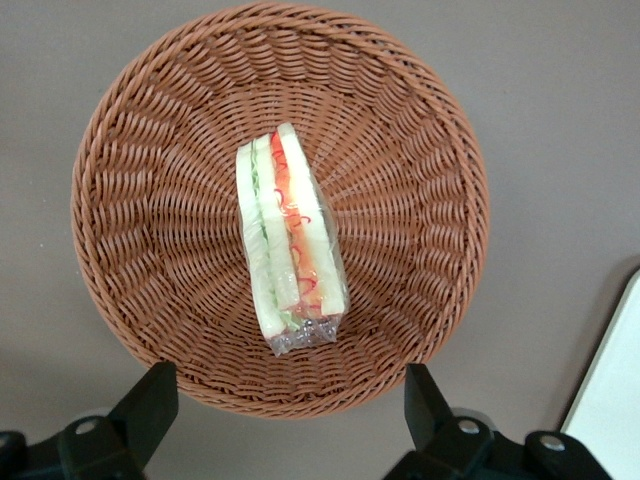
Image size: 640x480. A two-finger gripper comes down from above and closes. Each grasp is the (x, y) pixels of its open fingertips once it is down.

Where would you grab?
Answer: [[242, 297], [353, 246]]

